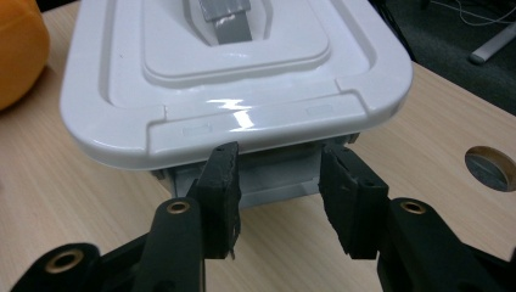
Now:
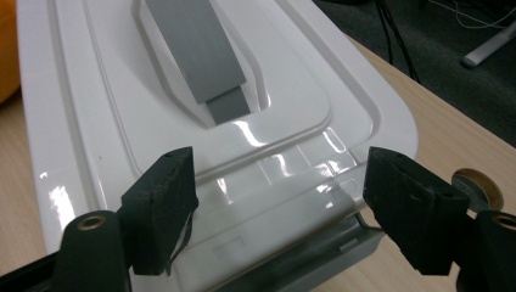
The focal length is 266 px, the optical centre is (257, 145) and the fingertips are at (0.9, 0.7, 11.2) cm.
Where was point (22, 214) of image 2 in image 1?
[32, 205]
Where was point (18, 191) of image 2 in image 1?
[30, 183]
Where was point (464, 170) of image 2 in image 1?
[479, 149]
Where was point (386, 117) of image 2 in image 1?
[382, 60]
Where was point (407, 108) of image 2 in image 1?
[406, 56]
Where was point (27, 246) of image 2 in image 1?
[38, 235]
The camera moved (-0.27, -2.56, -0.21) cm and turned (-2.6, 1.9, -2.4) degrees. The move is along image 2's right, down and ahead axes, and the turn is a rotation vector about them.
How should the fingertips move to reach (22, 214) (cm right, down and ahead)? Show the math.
In image 1: (32, 205)
Lens distortion: small
With the camera's turn undone = (32, 205) rotated by (2.6, -1.9, 2.4) degrees = (16, 184)
Shift in y = 184 - 214 = -30 px
Pixels from centre = 184 - 145 = 39 px
Depth = (focal length * move down - pixels from centre * move ahead) / shift = (266 * (-2.56) - 39 * (-0.21)) / (-30) = (-680.96 - (-8.19)) / (-30) = -672.77 / (-30) = 22.4 cm
Right of the camera: about -20.0 cm
Down from the camera: about 5.9 cm
From the fingertips = (right, down, depth) - fingertips = (-20.0, 5.9, 22.4) - (0.9, 0.7, 11.2) = (-20.9, 5.2, 11.2) cm
If I closed now, would that point be between the fingertips? no
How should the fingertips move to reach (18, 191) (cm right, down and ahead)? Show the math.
In image 1: (30, 183)
Lens distortion: small
With the camera's turn undone = (30, 183) rotated by (2.6, -1.9, 2.4) degrees = (14, 162)
Shift in y = 162 - 191 = -29 px
Pixels from centre = 162 - 145 = 17 px
Depth = (focal length * move down - pixels from centre * move ahead) / shift = (266 * (-2.56) - 17 * (-0.21)) / (-29) = (-680.96 - (-3.57)) / (-29) = -677.39 / (-29) = 23.4 cm
Right of the camera: about -21.3 cm
Down from the camera: about 4.1 cm
From the fingertips = (right, down, depth) - fingertips = (-21.3, 4.1, 23.4) - (0.9, 0.7, 11.2) = (-22.2, 3.4, 12.2) cm
If I closed now, would that point be between the fingertips? no
